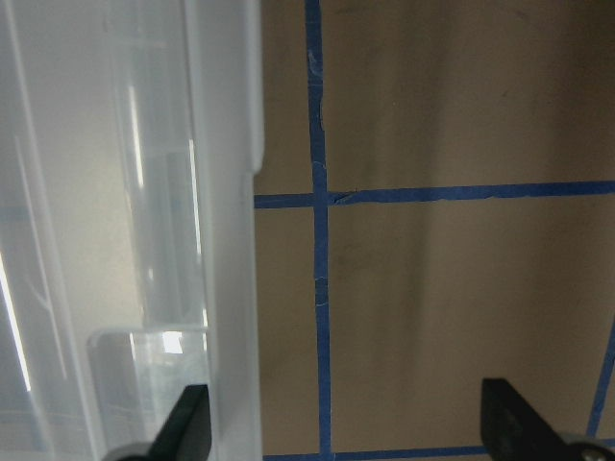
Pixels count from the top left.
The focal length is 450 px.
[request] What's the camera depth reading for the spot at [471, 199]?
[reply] approx. 12.5in
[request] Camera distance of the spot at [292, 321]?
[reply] approx. 13.6in
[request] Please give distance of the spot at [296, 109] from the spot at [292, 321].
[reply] approx. 6.3in
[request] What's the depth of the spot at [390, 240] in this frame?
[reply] approx. 12.9in
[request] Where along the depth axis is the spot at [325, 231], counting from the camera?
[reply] approx. 12.7in
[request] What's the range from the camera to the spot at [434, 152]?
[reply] approx. 12.0in
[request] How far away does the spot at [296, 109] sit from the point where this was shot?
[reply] approx. 11.5in
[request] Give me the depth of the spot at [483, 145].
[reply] approx. 12.0in
